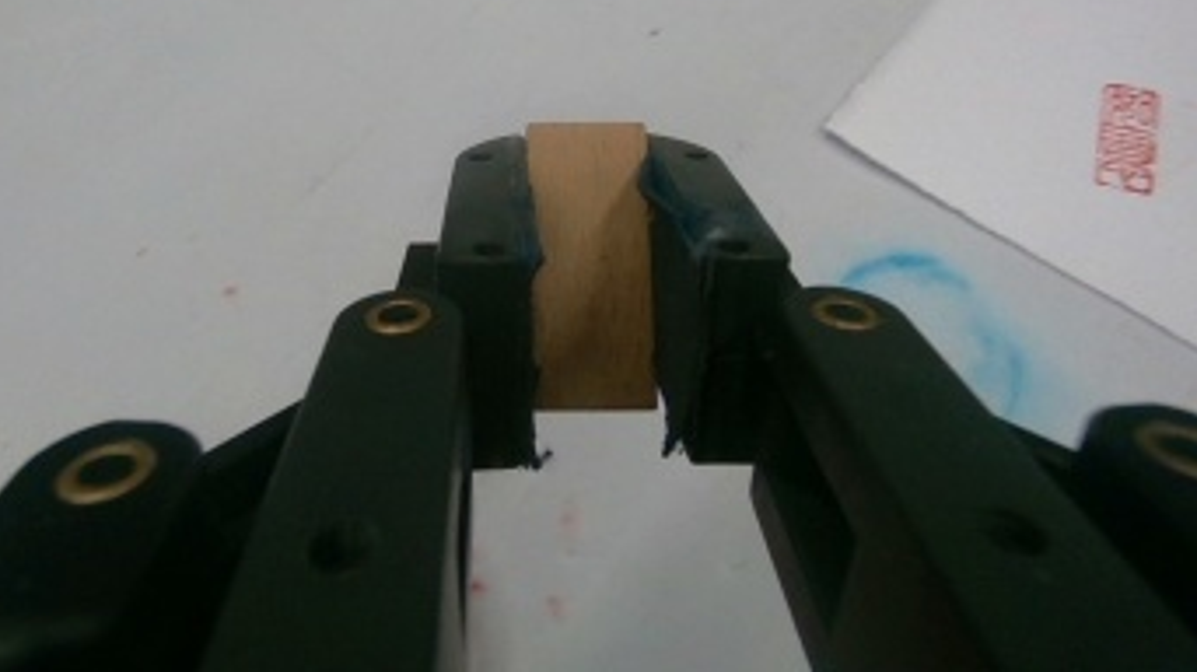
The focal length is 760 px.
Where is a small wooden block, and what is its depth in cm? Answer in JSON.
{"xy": [589, 288], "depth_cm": 10.2}
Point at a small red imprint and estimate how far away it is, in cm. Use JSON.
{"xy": [1128, 152], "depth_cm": 19.4}
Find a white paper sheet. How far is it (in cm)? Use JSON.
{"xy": [1069, 103], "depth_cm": 20.1}
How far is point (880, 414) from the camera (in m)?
0.06
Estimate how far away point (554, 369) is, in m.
0.10
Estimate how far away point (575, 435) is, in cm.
18.2
